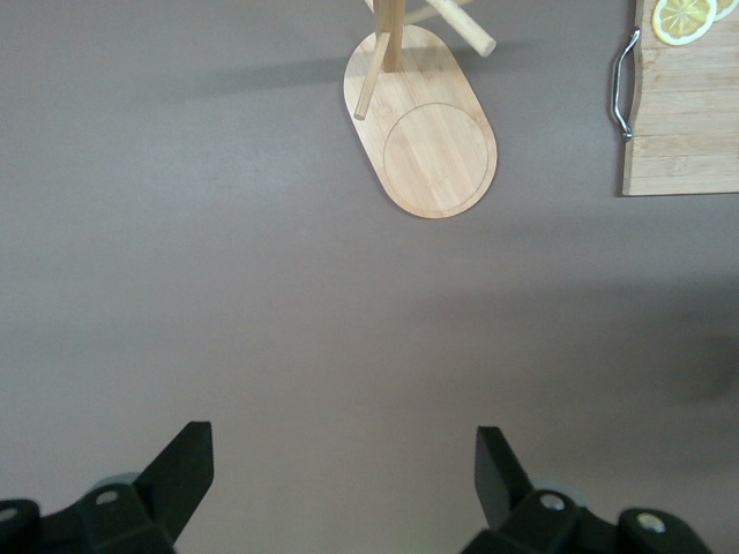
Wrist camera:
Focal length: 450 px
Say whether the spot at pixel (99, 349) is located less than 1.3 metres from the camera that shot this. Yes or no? yes
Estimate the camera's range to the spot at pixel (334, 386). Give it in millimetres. 579 millimetres
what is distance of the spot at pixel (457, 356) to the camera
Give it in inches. 22.3 inches
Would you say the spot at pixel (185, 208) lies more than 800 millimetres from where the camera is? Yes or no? no
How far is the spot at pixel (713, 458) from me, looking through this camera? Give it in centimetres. 58.4 centimetres
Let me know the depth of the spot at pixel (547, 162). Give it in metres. 0.516 metres
